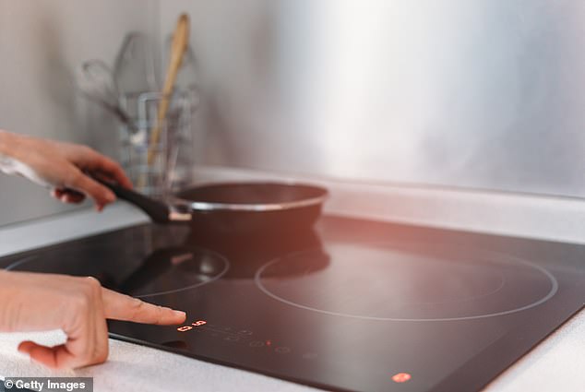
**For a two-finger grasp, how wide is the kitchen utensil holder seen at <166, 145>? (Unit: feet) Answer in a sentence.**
It's about 0.4 ft across.

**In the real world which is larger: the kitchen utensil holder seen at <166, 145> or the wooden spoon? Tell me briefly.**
The wooden spoon, in real size.

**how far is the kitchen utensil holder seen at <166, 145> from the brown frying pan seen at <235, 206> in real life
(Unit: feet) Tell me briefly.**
Just about 1.2 ft.

